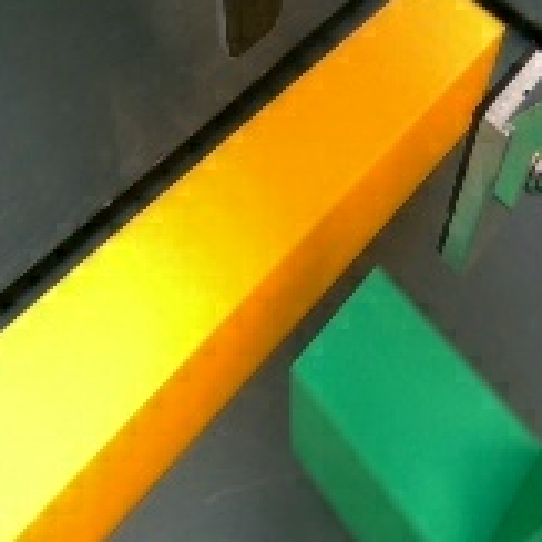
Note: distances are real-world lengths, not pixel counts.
the point at <394, 214> distance from the point at <364, 324>: 7.7 cm
the point at <397, 513> depth estimate: 11.2 cm
estimated 3D distance, the point at <287, 244> to the point at <121, 450>: 5.8 cm
measured depth of the point at <121, 450>: 13.2 cm
the point at <394, 214> range from camera: 19.5 cm
